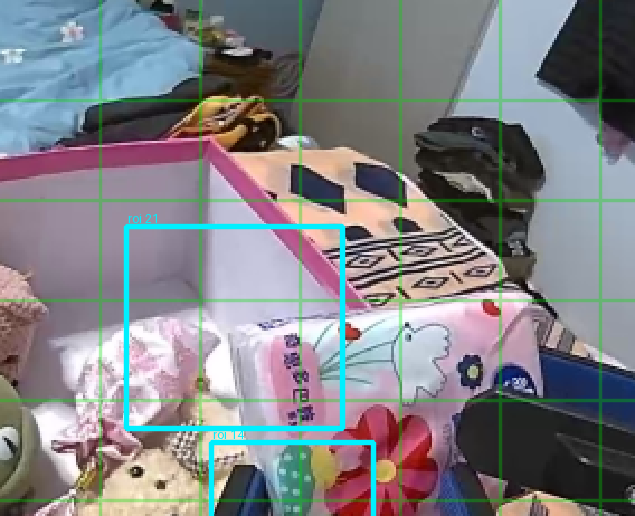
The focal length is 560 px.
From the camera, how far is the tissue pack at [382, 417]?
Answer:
110 millimeters
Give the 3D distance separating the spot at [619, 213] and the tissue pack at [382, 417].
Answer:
1531 millimeters
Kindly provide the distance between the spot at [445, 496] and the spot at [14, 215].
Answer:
265 millimeters
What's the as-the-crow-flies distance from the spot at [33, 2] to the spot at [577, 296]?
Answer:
1782 millimeters
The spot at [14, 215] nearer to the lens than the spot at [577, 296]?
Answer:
Yes
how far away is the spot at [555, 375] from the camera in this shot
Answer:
140 millimeters
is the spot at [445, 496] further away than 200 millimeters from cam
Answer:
No
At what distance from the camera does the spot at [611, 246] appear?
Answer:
1420 millimeters
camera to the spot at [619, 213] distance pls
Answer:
1391 millimeters
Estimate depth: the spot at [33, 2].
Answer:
1290 millimeters
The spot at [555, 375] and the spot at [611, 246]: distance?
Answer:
1490 millimeters
